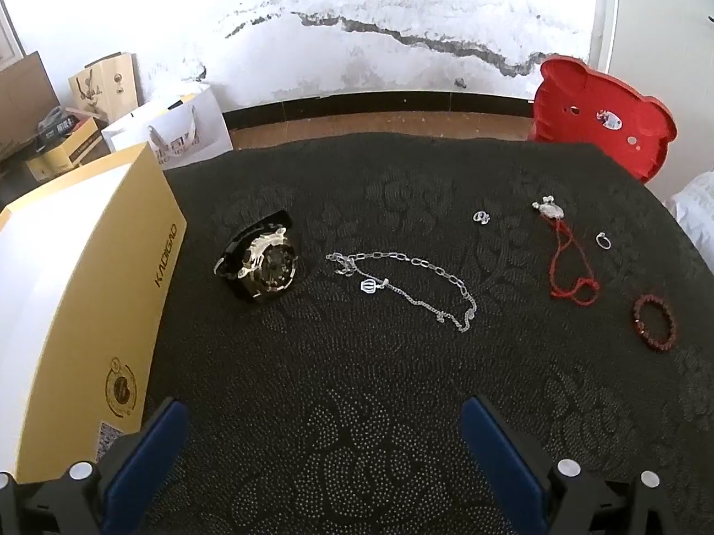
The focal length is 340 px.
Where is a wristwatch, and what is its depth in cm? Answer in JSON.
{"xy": [258, 261], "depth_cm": 23.8}
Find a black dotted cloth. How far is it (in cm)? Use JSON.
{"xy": [325, 504], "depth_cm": 17.6}
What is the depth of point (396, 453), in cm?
18.9
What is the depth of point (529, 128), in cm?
126.1
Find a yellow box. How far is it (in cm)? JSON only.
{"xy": [41, 356], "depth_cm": 12.8}
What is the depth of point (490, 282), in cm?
25.2
